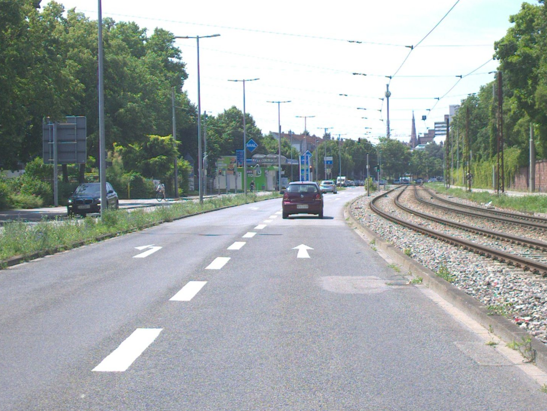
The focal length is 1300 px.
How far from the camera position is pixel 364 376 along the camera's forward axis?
10.2m

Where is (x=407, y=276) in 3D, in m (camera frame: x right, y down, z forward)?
(2.10, 1.12, 20.40)

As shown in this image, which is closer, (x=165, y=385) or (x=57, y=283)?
(x=165, y=385)

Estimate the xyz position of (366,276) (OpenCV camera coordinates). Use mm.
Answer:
(1497, 1124, 20813)

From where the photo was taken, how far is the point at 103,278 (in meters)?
20.3

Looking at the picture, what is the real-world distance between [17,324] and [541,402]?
22.4 feet

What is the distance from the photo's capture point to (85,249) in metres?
28.2

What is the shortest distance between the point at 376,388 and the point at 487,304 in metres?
5.44

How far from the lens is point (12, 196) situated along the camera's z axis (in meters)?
72.7

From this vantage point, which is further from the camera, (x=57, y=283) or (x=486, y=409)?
(x=57, y=283)

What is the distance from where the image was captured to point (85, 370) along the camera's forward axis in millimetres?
10439

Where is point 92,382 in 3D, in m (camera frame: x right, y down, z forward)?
(-1.35, 1.30, 9.71)

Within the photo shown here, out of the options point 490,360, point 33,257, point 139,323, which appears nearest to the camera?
point 490,360

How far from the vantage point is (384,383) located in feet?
32.5

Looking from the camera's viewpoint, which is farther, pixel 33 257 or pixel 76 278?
pixel 33 257

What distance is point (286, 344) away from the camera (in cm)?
1210

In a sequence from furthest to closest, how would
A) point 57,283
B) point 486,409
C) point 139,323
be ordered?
point 57,283 → point 139,323 → point 486,409

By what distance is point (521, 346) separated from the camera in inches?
456

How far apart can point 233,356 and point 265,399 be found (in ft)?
8.36

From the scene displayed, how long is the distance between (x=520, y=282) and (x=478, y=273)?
6.38ft

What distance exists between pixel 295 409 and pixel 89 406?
4.54 feet

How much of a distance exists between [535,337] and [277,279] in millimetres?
8828

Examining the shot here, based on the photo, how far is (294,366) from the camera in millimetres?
10711
